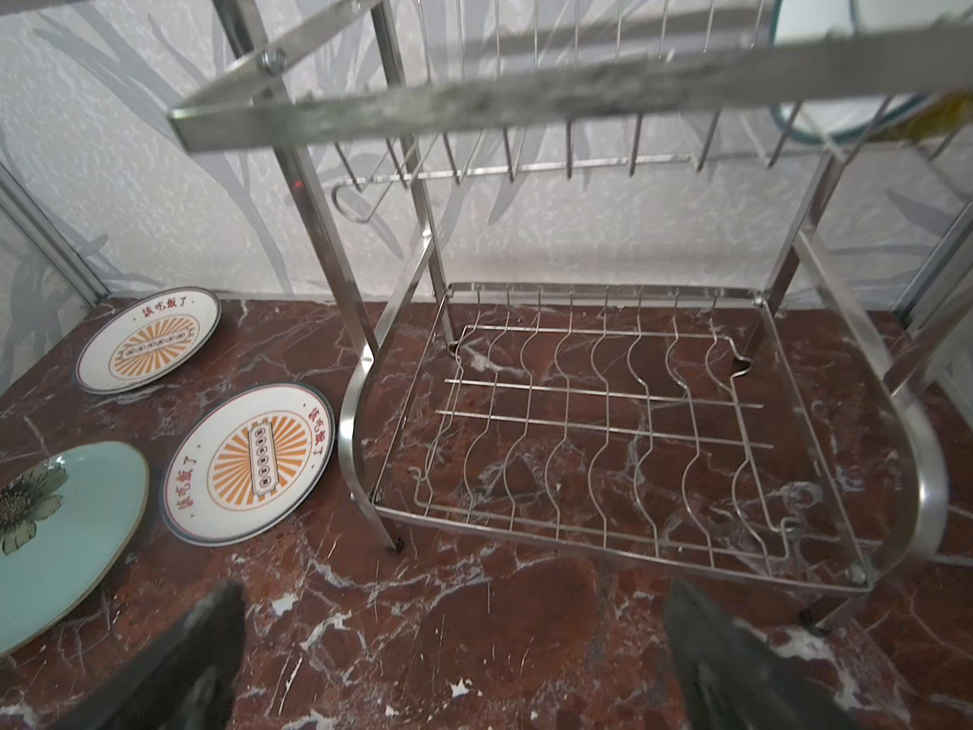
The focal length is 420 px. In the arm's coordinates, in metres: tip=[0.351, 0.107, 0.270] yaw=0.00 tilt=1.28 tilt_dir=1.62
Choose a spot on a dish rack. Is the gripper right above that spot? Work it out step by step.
Dish rack: at (604, 412)
Where the gripper would land: below the picture
Offset right in the picture: about 0.115 m
Offset up in the picture: about 0.243 m
Picture right, in the arm's axes = (cos(yaw), sin(yaw)) = (cos(0.00), sin(0.00)) = (1.000, 0.000)
Picture up, in the arm's axes = (-sin(yaw), cos(yaw)) = (0.000, 1.000)
Move = offset right * picture right + offset up * picture up = 0.115 * (1.000, 0.000) + 0.243 * (0.000, 1.000) = (0.115, 0.243) m
New position = tip + move = (0.351, 0.107) + (0.115, 0.243) = (0.466, 0.350) m
Length of the move = sqrt(0.115^2 + 0.243^2) = 0.269 m
Lined up (within 0.02 m)? 0.269 >= 0.02, so no
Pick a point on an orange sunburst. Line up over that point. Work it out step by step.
Orange sunburst: at (230, 474)
Where the gripper would land: below the picture
Offset right in the picture: about -0.274 m
Offset up in the picture: about 0.204 m
Picture right, in the arm's axes = (cos(yaw), sin(yaw)) = (cos(0.00), sin(0.00)) = (1.000, 0.000)
Picture up, in the arm's axes = (-sin(yaw), cos(yaw)) = (0.000, 1.000)
Move = offset right * picture right + offset up * picture up = -0.274 * (1.000, 0.000) + 0.204 * (0.000, 1.000) = (-0.274, 0.204) m
New position = tip + move = (0.351, 0.107) + (-0.274, 0.204) = (0.077, 0.311) m
Length of the move = sqrt((-0.274)^2 + 0.204^2) = 0.342 m
Already lined up (within 0.02 m)? 0.342 >= 0.02, so no
